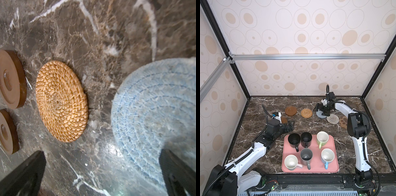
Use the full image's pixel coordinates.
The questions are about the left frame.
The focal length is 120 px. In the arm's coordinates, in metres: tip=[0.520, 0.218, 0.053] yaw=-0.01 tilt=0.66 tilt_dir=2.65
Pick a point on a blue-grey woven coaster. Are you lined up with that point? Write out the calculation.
Blue-grey woven coaster: at (191, 111)
Spot straight below the gripper: (117, 138)
Error right in the picture ≈ 0.055 m
Error up in the picture ≈ 0.038 m
Picture right, in the arm's axes = (cos(yaw), sin(yaw)) = (cos(-0.01), sin(-0.01)) = (1.000, -0.010)
Picture up, in the arm's axes = (-sin(yaw), cos(yaw)) = (0.010, 1.000)
Move = error right × picture right + error up × picture up = 0.055 × (1.000, -0.010) + 0.038 × (0.010, 1.000) = (0.055, 0.037) m
New position = tip + move = (0.520, 0.218) + (0.055, 0.037) = (0.575, 0.255) m
Distance to move = √(0.055² + 0.037²) = 0.066 m
Lined up (within 0.02 m)? 0.066 ≥ 0.02, so no
